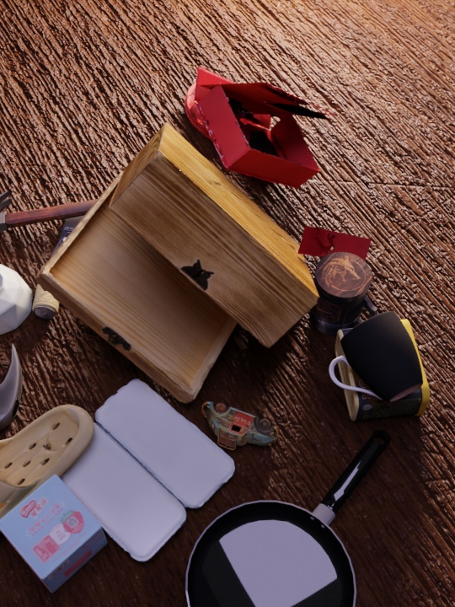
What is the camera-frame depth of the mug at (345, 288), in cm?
113.2
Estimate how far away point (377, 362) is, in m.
0.98
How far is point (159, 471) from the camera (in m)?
1.02
